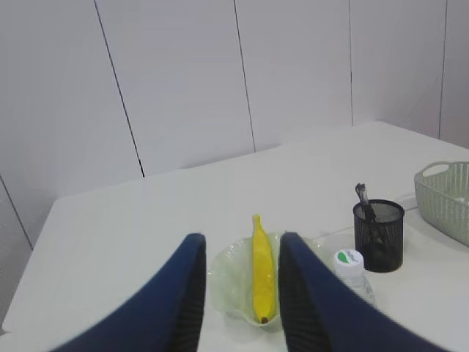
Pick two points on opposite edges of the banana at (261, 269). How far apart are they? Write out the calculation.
Physical size: about 3.7 cm
Opposite edges: (253, 269), (274, 269)
Apparent size = 274 - 253 = 21 px
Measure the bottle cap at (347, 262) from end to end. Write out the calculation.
Physical size: about 3.1 cm
Opposite edges: (334, 264), (363, 261)
Apparent size = sqrt((363 - 334)^2 + (264 - 261)^2) = 29 px
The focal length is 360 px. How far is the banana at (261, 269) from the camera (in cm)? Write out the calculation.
Depth = focal length * physical size / apparent size = 360 * 3.7 / 21 = 63.4 cm
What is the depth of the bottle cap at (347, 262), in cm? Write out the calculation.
Depth = focal length * physical size / apparent size = 360 * 3.1 / 29 = 38.5 cm
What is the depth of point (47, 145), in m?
1.115
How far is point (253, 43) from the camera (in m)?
1.179
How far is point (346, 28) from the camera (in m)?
1.253
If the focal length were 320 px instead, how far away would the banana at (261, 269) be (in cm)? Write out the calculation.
Depth = focal length * physical size / apparent size = 320 * 3.7 / 21 = 56.4 cm
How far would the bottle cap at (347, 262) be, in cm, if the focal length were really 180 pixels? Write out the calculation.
Depth = focal length * physical size / apparent size = 180 * 3.1 / 29 = 19.2 cm
